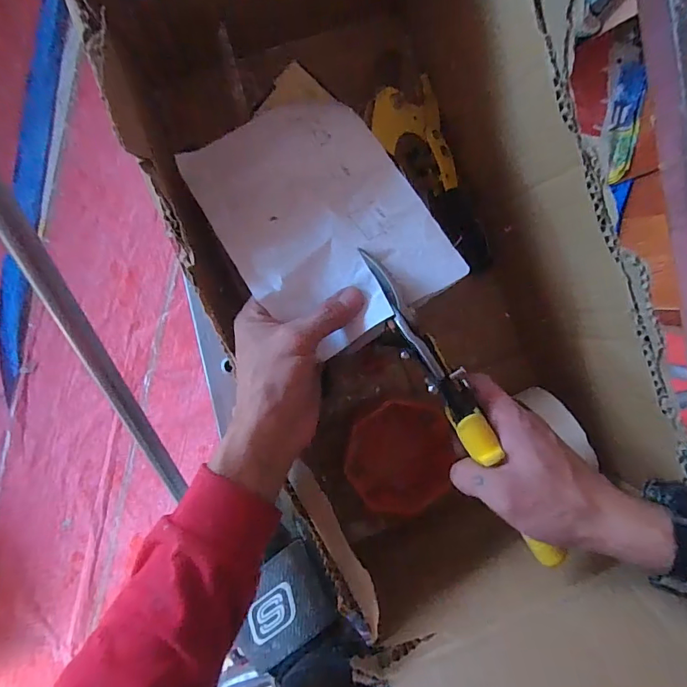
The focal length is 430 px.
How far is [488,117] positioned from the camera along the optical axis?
35.3 cm

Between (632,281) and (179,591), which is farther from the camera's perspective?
(632,281)

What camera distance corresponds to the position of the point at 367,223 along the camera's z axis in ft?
1.014

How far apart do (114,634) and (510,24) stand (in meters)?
0.449

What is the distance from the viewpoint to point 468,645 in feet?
0.957

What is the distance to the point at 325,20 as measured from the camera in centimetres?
39.7

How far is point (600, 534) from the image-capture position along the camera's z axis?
25.3cm

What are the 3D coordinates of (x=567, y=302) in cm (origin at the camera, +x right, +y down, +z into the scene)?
(18.1, -3.3, 34.9)

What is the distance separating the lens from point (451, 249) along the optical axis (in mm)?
305

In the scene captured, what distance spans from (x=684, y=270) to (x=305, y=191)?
458 mm

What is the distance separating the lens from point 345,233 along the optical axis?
0.306 m

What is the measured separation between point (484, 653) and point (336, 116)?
398 mm

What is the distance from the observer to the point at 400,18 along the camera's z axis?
0.395 metres

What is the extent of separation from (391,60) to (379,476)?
396mm

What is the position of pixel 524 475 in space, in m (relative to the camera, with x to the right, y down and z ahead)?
(0.111, 0.081, 0.264)

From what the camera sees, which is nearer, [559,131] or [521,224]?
[559,131]

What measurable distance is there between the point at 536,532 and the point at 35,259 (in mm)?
372

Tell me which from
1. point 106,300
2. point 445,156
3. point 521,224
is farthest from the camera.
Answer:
point 106,300

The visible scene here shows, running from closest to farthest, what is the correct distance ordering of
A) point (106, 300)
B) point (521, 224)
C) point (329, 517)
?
point (329, 517)
point (521, 224)
point (106, 300)

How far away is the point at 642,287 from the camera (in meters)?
0.279

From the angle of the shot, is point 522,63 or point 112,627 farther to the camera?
point 522,63

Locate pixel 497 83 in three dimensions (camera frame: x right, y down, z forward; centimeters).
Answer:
(11.7, -19.7, 32.7)

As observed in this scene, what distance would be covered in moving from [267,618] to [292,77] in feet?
1.594
